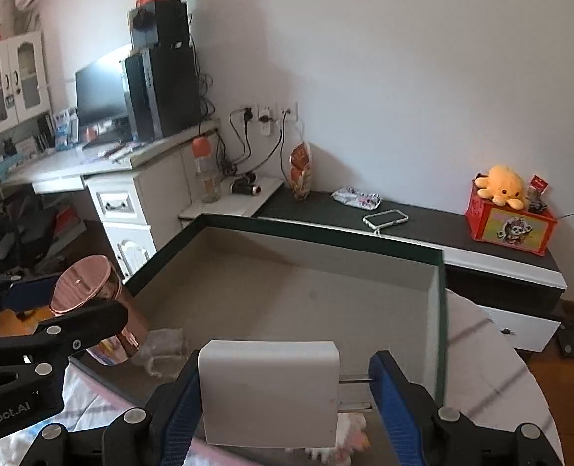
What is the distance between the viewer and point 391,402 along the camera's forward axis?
0.079m

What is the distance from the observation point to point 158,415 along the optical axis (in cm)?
6.5

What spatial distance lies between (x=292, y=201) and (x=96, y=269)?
1.103m

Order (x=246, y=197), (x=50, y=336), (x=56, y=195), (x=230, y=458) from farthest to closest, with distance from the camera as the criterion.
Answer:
(x=56, y=195)
(x=246, y=197)
(x=230, y=458)
(x=50, y=336)

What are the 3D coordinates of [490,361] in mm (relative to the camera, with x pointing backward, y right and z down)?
(-215, 188, 110)

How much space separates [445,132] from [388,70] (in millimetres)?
311

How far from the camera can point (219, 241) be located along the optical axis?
0.369 metres

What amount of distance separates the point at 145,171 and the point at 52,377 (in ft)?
3.253

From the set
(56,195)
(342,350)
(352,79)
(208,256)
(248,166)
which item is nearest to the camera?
(342,350)

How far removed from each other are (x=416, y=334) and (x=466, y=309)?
0.074 metres

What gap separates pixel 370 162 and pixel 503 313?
0.761 meters

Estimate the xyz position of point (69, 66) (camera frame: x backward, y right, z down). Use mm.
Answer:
(-1397, -1398, -1172)

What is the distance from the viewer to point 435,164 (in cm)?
107.8

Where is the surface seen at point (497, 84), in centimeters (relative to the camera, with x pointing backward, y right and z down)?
(-82.3, 75.7, -58.4)

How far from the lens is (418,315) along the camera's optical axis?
10.73 inches

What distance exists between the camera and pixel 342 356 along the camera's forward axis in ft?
0.785

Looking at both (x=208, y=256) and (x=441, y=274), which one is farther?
(x=208, y=256)

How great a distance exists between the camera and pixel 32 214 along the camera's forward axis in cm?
145.8

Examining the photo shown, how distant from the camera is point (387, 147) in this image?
1.117 m

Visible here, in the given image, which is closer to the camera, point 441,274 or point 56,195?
point 441,274

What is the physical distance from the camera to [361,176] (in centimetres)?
121.6

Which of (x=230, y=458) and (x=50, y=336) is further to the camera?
(x=230, y=458)

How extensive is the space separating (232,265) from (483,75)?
3.644 ft
